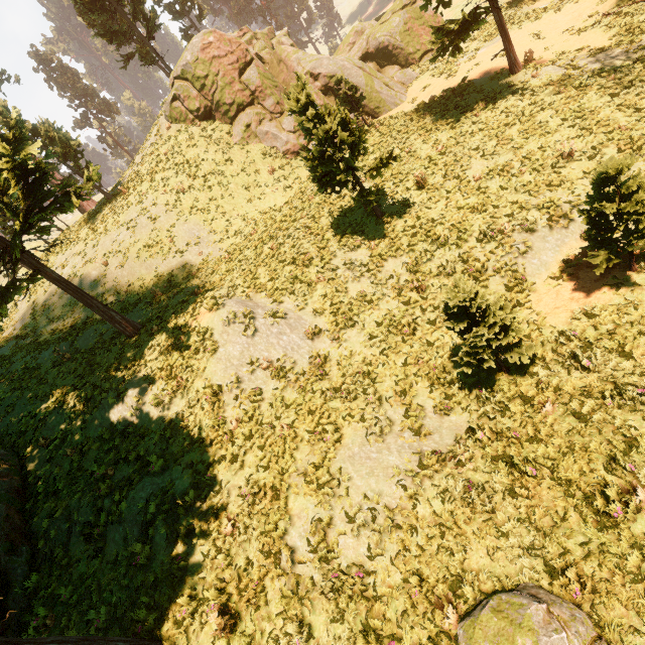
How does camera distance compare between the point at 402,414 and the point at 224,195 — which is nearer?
the point at 402,414

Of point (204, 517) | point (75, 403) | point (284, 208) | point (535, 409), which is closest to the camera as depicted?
point (535, 409)

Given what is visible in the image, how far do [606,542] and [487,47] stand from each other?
30197 mm

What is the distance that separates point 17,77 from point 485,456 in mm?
47676

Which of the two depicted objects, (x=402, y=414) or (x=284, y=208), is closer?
(x=402, y=414)

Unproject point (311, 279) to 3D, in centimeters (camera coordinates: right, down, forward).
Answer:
(-45, -183, 1380)

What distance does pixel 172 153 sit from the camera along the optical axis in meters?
24.1

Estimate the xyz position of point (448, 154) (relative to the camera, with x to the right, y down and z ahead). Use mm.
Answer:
(6033, -8004, 15383)

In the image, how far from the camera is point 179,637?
711cm

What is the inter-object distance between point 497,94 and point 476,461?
18.3m

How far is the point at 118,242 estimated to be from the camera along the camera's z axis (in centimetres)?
2358

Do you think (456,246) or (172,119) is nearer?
(456,246)

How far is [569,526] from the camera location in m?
5.77

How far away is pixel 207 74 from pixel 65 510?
25801 mm

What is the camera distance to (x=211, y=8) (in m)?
63.9

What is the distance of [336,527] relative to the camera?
290 inches

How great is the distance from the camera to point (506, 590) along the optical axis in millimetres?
5543

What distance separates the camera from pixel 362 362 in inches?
436

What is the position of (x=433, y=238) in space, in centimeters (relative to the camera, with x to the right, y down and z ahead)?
(436, -329, 1262)

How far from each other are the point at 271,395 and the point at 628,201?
11.0 metres

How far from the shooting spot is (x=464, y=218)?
1280 centimetres

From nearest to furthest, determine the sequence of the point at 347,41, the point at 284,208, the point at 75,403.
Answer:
the point at 75,403, the point at 284,208, the point at 347,41

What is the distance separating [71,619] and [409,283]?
1408 centimetres
